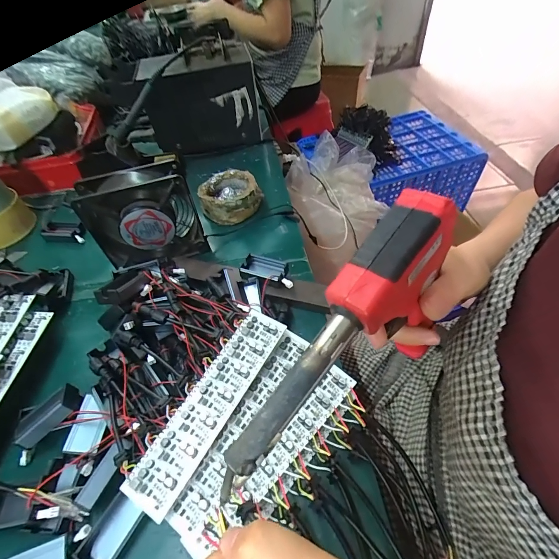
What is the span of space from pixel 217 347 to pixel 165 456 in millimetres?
94

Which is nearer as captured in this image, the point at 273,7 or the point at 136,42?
the point at 136,42

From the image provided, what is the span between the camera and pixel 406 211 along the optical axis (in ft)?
0.553

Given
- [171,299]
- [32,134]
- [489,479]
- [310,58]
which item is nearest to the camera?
[489,479]

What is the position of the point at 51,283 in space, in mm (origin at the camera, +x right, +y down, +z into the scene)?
(-286, 5, 403)

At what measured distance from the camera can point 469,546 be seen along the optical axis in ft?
0.824

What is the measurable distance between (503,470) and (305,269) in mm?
283

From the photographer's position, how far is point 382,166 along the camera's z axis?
106.4cm

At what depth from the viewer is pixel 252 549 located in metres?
0.122

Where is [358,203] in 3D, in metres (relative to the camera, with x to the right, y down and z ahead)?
(0.195, -0.189, 0.795)

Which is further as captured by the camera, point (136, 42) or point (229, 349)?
point (136, 42)

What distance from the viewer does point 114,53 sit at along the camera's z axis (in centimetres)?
71.1

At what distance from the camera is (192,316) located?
330 mm

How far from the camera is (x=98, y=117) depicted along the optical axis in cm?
61.7

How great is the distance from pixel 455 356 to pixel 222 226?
34.7 centimetres

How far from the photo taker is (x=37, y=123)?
1.700 ft

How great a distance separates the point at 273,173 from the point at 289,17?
80.8cm

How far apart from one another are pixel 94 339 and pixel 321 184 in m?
0.642

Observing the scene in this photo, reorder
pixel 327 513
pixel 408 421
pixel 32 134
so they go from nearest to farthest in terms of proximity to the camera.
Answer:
pixel 327 513
pixel 408 421
pixel 32 134

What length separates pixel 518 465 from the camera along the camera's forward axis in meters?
0.151

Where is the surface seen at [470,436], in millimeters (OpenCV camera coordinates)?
(108, 89, 181)

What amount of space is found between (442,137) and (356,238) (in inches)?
29.04

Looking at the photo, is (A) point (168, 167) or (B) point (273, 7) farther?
(B) point (273, 7)
